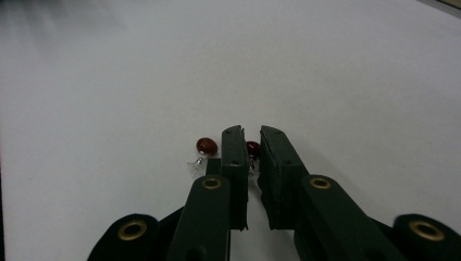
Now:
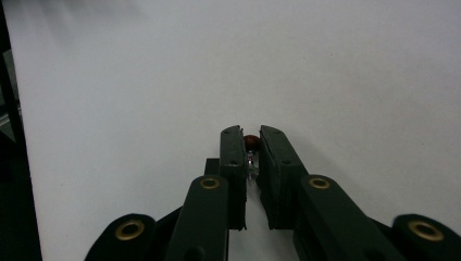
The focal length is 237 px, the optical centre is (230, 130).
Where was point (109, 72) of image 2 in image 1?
[86, 76]
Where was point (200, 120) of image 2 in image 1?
[167, 119]
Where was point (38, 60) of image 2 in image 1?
[19, 65]
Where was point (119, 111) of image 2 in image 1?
[93, 112]
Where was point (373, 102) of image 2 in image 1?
[319, 103]
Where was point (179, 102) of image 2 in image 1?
[149, 104]
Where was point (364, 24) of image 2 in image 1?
[318, 35]
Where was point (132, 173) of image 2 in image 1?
[101, 167]
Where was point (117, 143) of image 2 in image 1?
[90, 140]
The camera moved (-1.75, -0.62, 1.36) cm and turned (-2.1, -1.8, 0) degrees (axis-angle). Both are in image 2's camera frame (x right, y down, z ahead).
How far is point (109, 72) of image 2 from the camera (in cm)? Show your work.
Same point in image 1: (86, 76)
Lens distortion: small
Corrected for the turn = (86, 76) rotated by (2.1, 1.8, 0) degrees = (95, 68)
Parallax in x = 95 − 109 = -14 px
Pixels from centre = 95 − 230 = -135 px
Depth = (focal length × move right − pixels from centre × move ahead) / parallax = (237 × (-1.75) − (-135) × 1.36) / (-14) = (-414.75 − (-183.6)) / (-14) = -231.15 / (-14) = 16.5 cm
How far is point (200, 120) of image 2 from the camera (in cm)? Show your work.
Same point in image 1: (167, 119)
Lens distortion: small
Corrected for the turn = (167, 119) rotated by (2.1, 1.8, 0) degrees = (175, 110)
Parallax in x = 175 − 200 = -25 px
Pixels from centre = 175 − 230 = -55 px
Depth = (focal length × move right − pixels from centre × move ahead) / parallax = (237 × (-1.75) − (-55) × 1.36) / (-25) = (-414.75 − (-74.8)) / (-25) = -339.95 / (-25) = 13.6 cm
